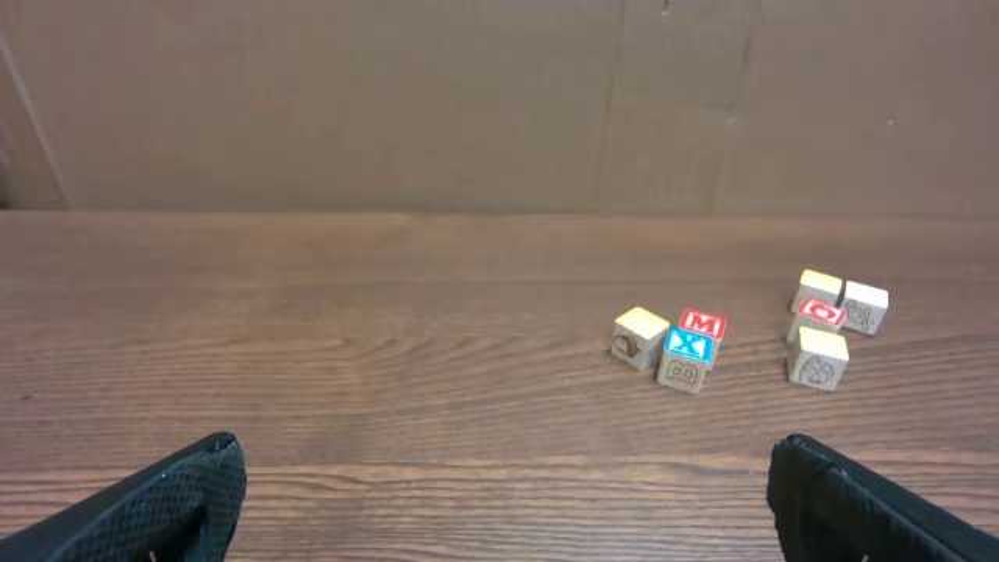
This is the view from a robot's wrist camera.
[INFO] the sketch block at (640, 327) separation from fingertips: 29.3cm.
